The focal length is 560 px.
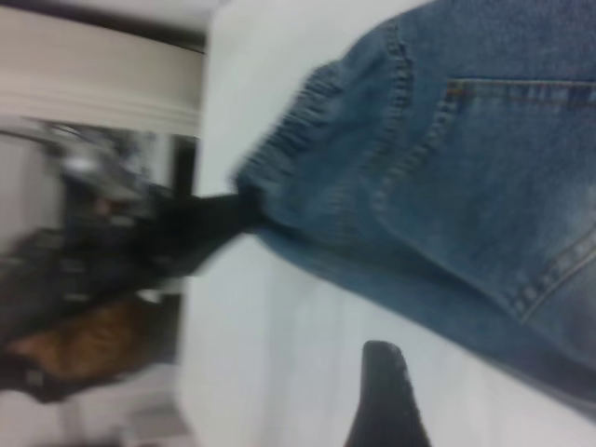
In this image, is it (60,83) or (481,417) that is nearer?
(481,417)

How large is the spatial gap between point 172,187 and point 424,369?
132.8 cm

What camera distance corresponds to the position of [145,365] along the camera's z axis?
1.940m

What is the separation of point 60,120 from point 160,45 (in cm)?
19.4

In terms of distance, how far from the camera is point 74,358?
6.135 feet

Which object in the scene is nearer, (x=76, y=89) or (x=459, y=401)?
(x=459, y=401)

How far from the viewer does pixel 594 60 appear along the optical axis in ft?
0.808

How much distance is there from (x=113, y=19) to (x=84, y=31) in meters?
0.059

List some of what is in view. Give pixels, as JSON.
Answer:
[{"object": "waistband", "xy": [298, 141]}]

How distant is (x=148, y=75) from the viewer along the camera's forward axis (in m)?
0.878

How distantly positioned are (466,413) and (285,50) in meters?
0.382

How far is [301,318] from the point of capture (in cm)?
53.3

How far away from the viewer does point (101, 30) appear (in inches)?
33.38

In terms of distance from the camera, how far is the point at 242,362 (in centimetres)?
66.0

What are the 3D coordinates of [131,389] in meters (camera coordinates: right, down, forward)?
(-0.758, 0.760, 2.689)

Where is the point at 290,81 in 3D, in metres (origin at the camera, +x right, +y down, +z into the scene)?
(-0.003, -0.145, 0.558)

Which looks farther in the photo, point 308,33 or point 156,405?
point 156,405

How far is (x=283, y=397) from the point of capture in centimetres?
56.0
